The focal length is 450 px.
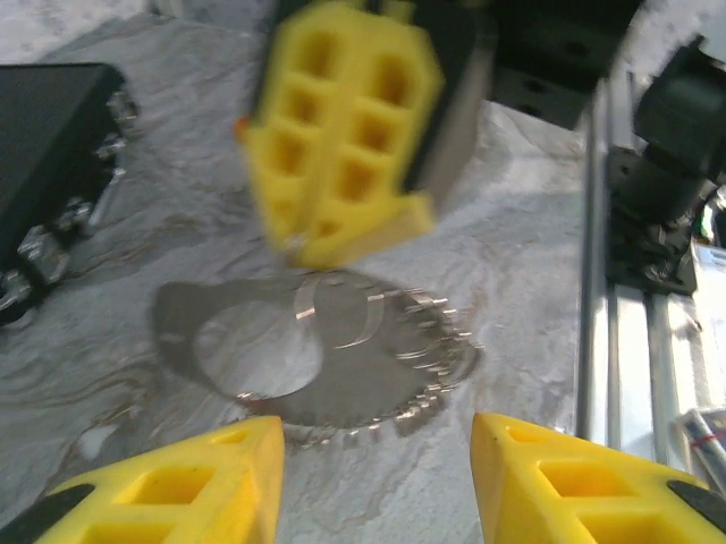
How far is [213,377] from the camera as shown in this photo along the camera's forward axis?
310mm

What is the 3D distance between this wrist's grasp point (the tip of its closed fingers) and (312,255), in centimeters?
4.7

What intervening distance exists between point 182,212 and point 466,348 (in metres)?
0.286

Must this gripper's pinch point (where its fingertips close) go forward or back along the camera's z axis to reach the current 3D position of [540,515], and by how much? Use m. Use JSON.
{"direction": "back", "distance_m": 0.035}

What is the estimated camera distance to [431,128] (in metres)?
0.095

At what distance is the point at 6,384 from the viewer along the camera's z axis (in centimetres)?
30.3

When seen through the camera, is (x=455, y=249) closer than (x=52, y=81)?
Yes

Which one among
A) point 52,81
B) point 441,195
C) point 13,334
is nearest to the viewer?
point 441,195

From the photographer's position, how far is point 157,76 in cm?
58.3

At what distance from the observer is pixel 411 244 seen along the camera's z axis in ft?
1.301

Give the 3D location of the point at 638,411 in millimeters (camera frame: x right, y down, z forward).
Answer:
(185, 95, 302)

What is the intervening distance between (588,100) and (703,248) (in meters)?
0.373

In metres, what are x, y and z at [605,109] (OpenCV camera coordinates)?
(0.298, -0.206, 0.555)

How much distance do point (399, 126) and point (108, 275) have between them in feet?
1.150

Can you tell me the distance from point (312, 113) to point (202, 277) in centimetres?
28.8

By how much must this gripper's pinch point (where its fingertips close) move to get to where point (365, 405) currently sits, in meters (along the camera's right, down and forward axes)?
(-0.003, 0.055, 0.209)

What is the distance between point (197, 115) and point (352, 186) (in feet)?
1.602

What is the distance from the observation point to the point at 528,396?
0.306 metres

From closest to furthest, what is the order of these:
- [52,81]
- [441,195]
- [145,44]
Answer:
[441,195], [52,81], [145,44]

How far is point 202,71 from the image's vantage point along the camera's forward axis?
0.593 m

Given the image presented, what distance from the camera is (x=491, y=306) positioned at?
0.355 m

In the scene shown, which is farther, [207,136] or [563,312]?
[207,136]

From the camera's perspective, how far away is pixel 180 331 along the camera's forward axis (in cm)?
33.4

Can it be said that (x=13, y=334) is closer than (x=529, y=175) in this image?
Yes

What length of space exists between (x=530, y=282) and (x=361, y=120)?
305 mm

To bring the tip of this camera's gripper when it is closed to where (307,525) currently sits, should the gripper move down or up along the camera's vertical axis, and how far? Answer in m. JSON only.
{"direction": "down", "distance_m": 0.110}

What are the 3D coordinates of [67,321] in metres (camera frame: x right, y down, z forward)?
(-0.231, 0.037, 0.337)
